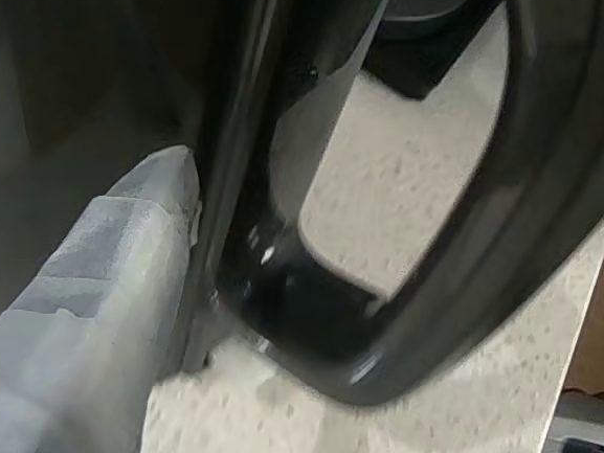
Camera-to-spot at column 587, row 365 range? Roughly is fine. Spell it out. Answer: One thousand two hundred seventy-seven millimetres
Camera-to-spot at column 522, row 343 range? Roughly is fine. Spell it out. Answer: Two hundred ninety-eight millimetres
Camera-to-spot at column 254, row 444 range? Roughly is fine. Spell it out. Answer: Two hundred fifty-one millimetres
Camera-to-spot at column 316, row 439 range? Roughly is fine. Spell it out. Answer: Two hundred fifty-six millimetres
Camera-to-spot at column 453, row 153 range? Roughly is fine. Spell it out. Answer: Three hundred fifty-one millimetres
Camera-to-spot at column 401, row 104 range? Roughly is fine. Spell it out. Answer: Three hundred sixty-two millimetres
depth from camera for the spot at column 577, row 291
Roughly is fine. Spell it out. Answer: Three hundred nineteen millimetres
